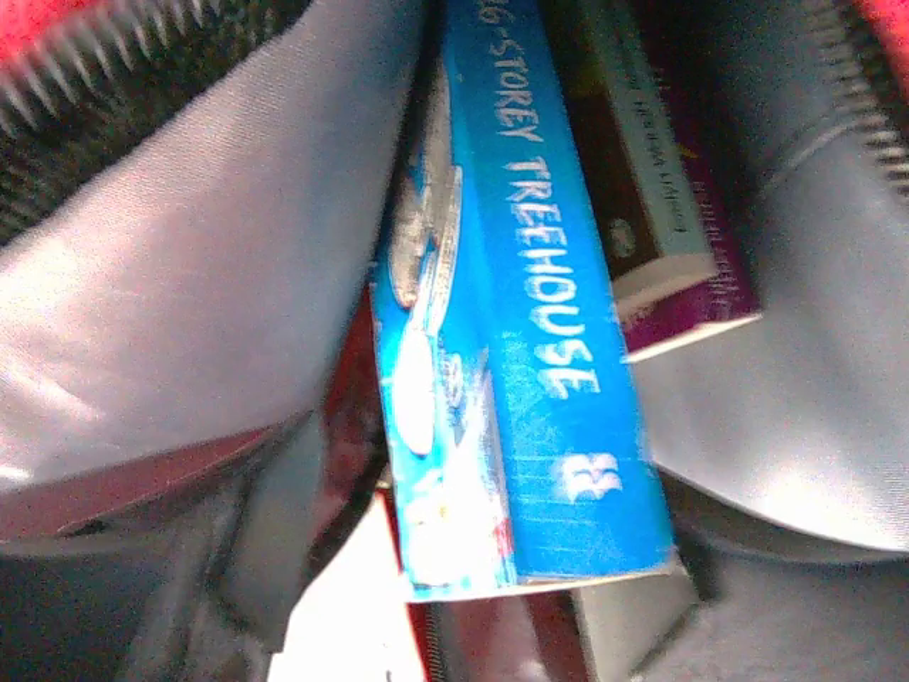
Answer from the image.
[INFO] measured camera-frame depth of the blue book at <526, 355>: 3.6 inches
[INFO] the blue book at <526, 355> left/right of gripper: Right
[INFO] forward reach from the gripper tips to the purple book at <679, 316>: 1.3 inches
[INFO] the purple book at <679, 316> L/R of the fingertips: Right
